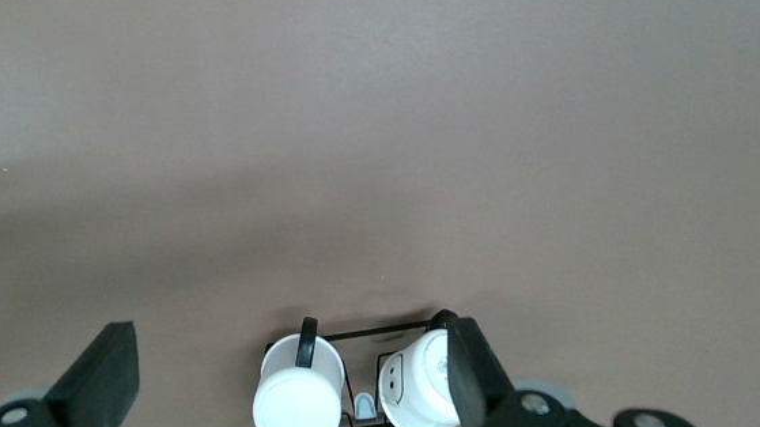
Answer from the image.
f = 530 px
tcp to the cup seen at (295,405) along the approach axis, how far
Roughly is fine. 31 centimeters.
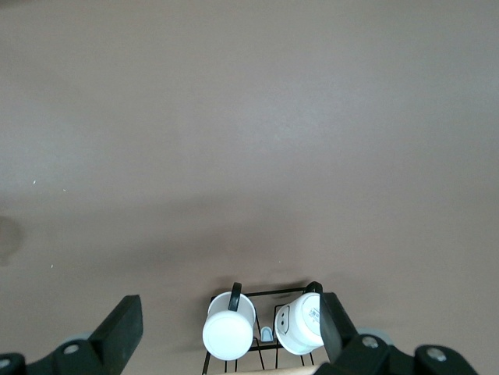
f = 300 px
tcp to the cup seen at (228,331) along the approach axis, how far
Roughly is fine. 32 centimeters.
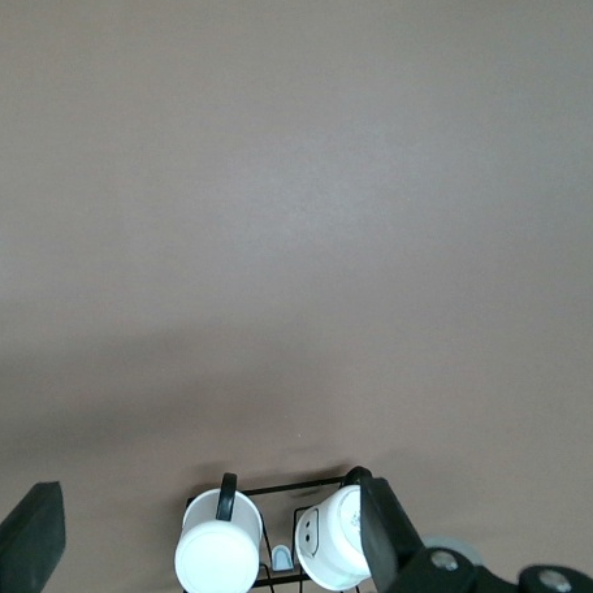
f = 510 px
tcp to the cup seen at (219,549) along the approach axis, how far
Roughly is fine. 32 centimeters.
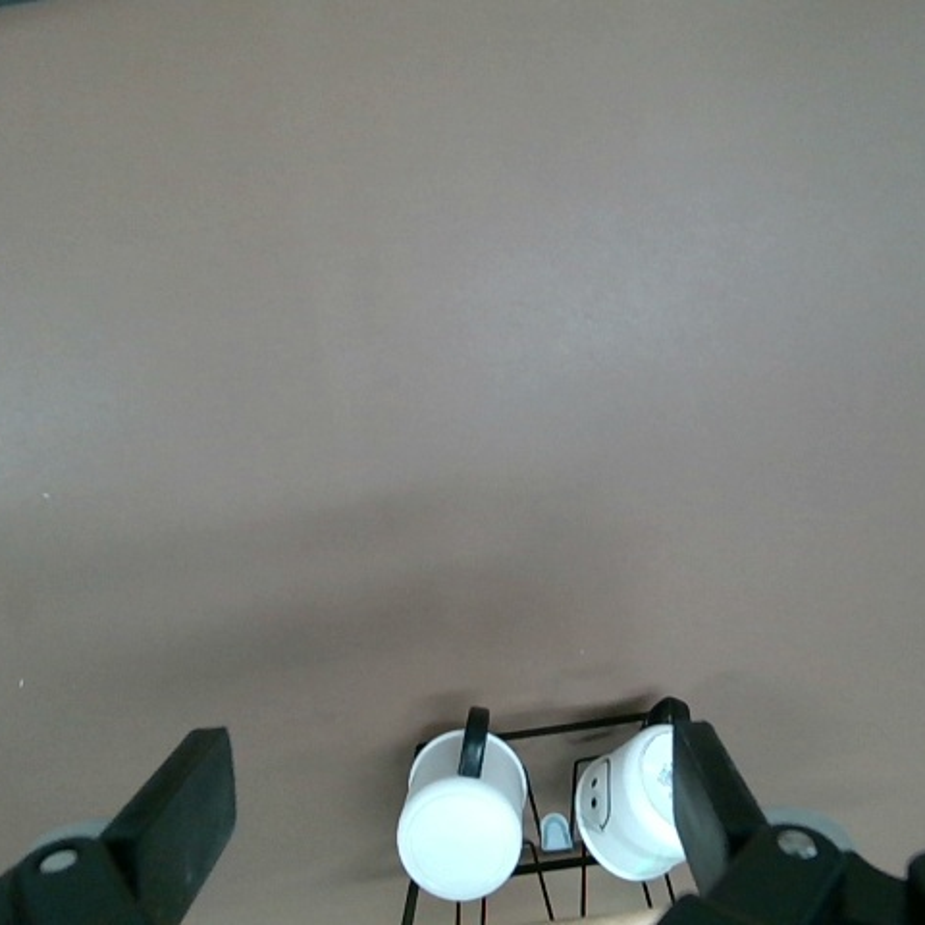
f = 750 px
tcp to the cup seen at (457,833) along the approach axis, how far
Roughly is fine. 32 centimeters.
